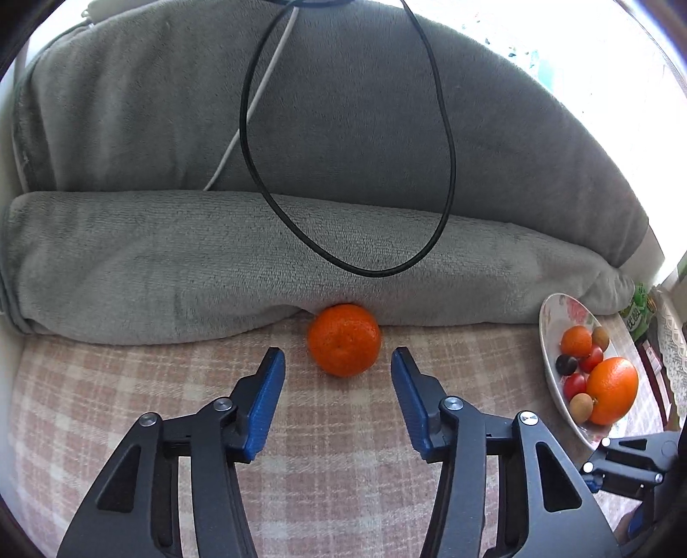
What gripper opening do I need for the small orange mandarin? 4.0 cm
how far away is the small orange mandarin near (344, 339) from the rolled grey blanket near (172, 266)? 10.4 cm
